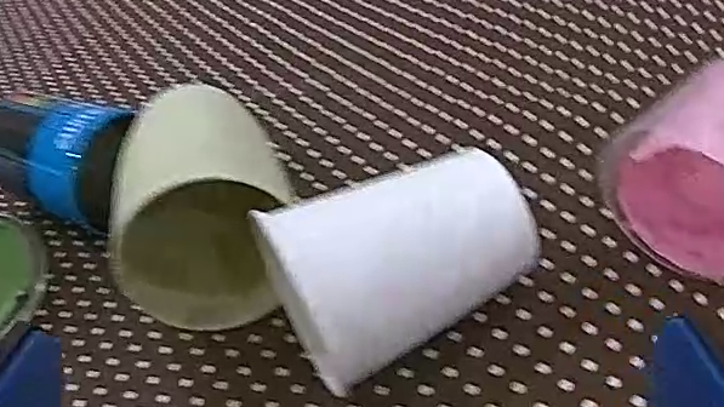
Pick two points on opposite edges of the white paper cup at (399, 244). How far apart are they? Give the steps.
Real span ≈ 5.9 cm
Edge pixels: (368, 182), (442, 330)
Span in pixels = sqrt((442 - 368)^2 + (330 - 182)^2) = 165 px
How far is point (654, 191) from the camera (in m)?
0.271
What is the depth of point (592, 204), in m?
0.309
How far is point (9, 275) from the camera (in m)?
0.348
